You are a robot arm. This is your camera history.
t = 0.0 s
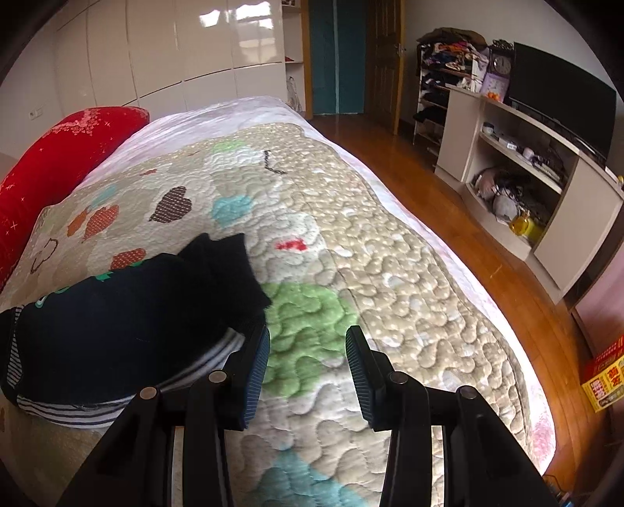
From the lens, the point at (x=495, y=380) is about 12 cm away.
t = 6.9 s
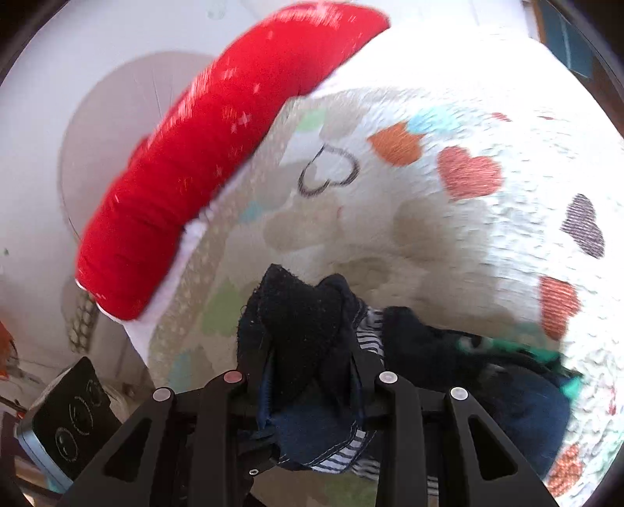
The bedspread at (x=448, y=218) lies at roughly 22 cm from the camera.
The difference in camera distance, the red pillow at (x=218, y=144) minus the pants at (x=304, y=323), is 32 cm.
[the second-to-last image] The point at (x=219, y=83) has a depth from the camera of 143 cm.
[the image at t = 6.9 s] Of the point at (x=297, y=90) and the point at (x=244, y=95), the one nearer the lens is the point at (x=244, y=95).
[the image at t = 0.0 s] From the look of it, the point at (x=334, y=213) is 24 cm from the camera.
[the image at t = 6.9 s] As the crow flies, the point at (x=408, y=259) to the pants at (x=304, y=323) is 17 cm.
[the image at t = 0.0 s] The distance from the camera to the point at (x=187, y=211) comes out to 28 cm.
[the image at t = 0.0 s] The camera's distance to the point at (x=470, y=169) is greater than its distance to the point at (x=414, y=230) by 88 cm.
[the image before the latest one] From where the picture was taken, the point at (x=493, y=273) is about 87 cm away.
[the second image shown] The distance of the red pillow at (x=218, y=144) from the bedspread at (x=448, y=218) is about 43 cm.
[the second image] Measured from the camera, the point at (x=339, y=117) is 40 cm away.
